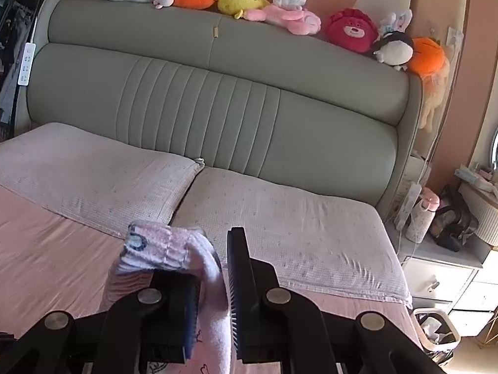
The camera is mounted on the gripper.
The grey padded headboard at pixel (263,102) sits 100 centimeters from the camera.
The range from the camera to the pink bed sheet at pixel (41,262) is 55 centimeters.
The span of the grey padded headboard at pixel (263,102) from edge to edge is 51 centimeters.
